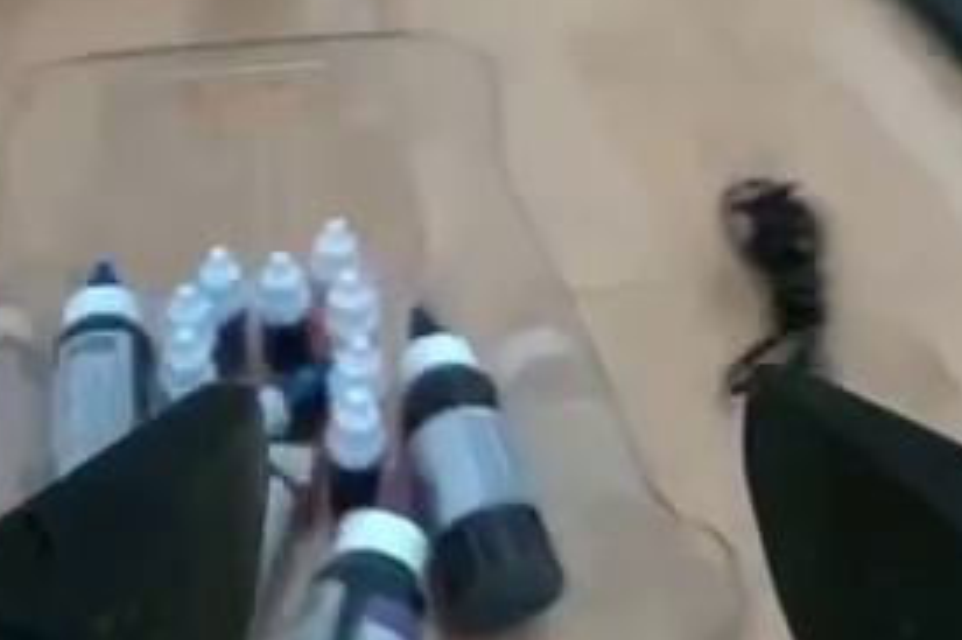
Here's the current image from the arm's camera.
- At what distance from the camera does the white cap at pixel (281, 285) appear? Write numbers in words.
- thirty-nine centimetres
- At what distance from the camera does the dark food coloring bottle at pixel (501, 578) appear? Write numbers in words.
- thirty centimetres
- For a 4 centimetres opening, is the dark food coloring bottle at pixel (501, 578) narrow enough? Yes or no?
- yes
